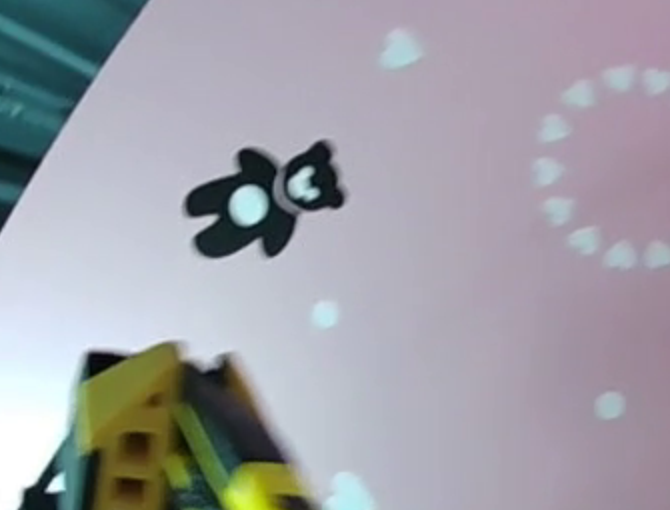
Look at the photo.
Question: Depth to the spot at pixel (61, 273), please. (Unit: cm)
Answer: 74 centimetres

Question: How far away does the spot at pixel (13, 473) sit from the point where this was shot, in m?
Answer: 0.72 metres

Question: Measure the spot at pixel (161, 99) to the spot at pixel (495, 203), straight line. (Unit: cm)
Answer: 31 centimetres

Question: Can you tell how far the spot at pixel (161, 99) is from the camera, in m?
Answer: 0.73 metres

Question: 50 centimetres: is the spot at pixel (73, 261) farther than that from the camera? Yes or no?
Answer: Yes

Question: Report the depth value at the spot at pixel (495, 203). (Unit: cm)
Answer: 66 centimetres

